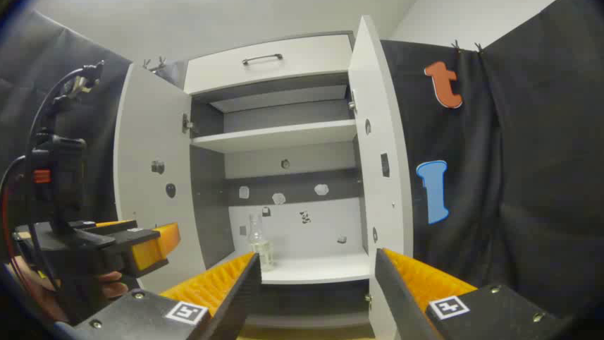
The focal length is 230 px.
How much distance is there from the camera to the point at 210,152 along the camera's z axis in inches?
27.72

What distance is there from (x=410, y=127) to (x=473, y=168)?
1.301 ft

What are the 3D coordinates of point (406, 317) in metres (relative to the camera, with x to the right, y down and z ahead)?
(0.047, 0.079, 0.075)

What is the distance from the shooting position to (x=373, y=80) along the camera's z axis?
1.083ft

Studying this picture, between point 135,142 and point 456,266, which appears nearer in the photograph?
point 135,142

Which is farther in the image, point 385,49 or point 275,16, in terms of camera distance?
point 275,16

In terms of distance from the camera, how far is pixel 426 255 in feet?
2.80

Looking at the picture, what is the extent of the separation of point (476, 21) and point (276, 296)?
2088 mm

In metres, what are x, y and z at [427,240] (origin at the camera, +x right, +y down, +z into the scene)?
(0.556, 0.369, 0.857)

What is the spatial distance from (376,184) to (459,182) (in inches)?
28.63

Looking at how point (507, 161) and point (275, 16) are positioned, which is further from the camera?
point (275, 16)

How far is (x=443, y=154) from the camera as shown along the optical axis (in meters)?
0.86

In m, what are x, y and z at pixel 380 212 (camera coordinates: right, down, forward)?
(0.140, 0.089, 0.384)

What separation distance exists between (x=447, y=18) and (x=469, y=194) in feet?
5.02

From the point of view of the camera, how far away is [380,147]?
13.62 inches

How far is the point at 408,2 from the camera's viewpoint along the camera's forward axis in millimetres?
1548

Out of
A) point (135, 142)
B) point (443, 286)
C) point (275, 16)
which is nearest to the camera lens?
point (443, 286)

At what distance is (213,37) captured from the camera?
196.8cm

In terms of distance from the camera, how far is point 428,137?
2.848 ft

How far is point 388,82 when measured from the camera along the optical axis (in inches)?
11.13

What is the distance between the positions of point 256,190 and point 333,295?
1.895 feet

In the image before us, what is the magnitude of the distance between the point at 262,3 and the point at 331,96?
5.881ft

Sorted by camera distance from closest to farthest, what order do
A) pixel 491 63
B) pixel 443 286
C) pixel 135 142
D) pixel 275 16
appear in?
pixel 443 286, pixel 135 142, pixel 491 63, pixel 275 16
